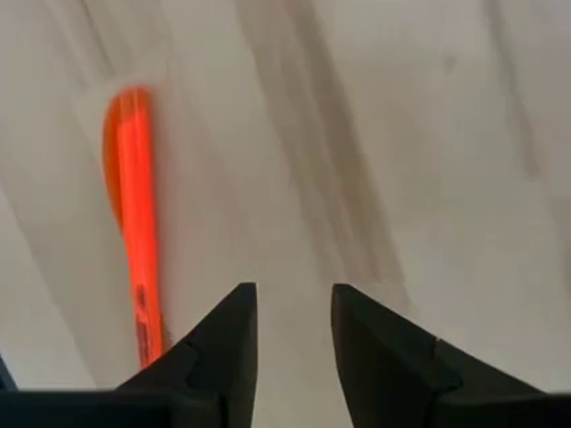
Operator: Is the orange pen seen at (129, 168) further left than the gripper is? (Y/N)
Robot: Y
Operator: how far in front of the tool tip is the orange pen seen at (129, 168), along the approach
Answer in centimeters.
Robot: 5.7
